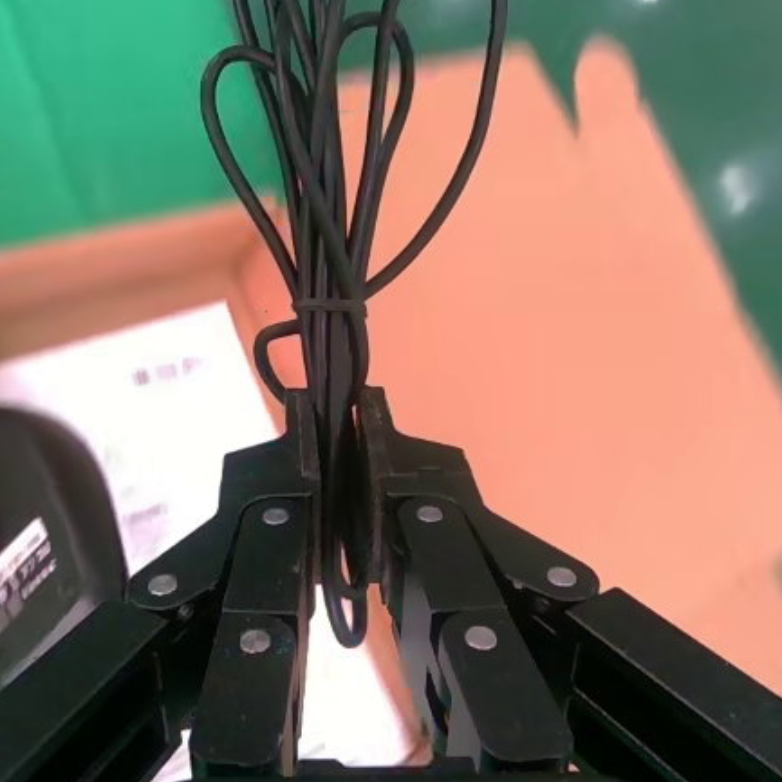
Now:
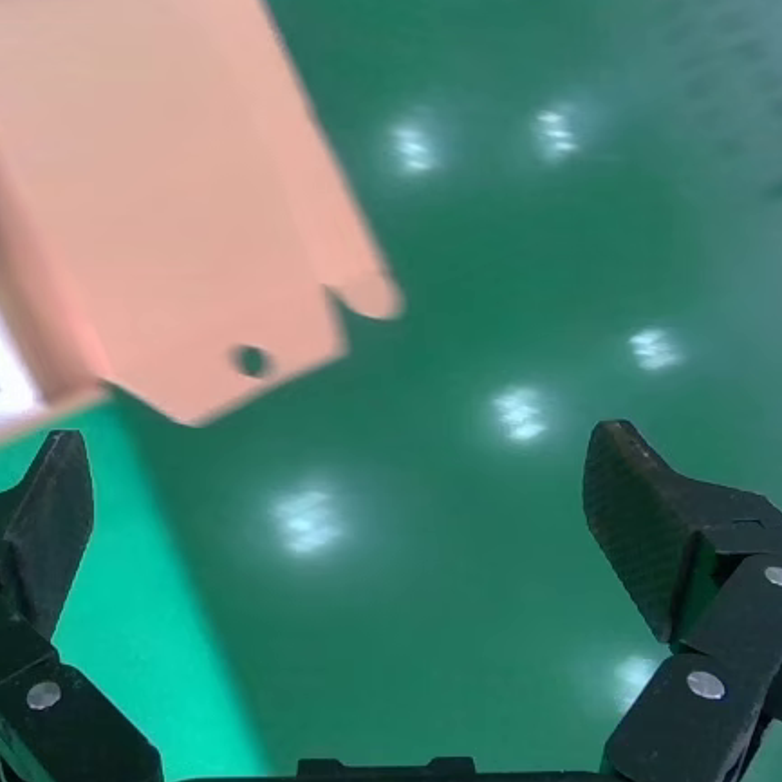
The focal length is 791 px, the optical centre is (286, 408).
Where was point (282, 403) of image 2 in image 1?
hidden
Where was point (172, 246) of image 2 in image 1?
[603, 526]
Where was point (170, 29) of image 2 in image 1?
[575, 208]
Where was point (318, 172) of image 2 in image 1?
[756, 386]
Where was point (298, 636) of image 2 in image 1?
out of view
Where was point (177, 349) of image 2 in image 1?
hidden
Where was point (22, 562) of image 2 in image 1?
on the gripper
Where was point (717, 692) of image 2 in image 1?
on the gripper
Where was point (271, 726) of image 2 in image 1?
out of view
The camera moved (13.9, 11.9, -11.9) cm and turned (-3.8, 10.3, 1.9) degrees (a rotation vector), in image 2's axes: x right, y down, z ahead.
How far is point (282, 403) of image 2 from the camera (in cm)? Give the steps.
In image 1: hidden, so can't triangulate
Depth by eye ≈ 55.6 cm
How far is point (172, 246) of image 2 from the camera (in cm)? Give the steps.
In image 1: (603, 526)
Lens distortion: small
With the camera's turn undone = (603, 526) rotated by (3.8, -10.3, -1.9) degrees = (448, 460)
Parallax in x = 448 − 172 = 276 px
Pixels from centre = 448 − 286 = 162 px
Depth = (focal length × move right − pixels from centre × move ahead) / parallax = (791 × 13.9 − 162 × (-11.9)) / 276 = (10994.9 − (-1927.8)) / 276 = 12922.7 / 276 = 46.8 cm
